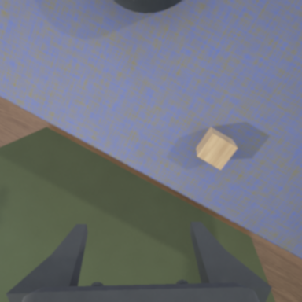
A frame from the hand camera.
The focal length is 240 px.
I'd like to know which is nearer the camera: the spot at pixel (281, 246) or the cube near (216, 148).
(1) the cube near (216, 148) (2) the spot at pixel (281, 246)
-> (1)
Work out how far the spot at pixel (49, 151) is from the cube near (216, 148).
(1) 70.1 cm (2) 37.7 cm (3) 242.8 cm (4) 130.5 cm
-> (1)
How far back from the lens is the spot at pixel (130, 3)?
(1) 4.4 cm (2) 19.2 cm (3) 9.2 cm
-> (2)
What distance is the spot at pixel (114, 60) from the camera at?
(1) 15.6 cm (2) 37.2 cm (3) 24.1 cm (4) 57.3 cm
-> (3)
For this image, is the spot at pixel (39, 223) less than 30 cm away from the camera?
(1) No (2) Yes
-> (1)
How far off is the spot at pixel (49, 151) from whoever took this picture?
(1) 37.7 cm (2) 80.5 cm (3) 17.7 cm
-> (2)
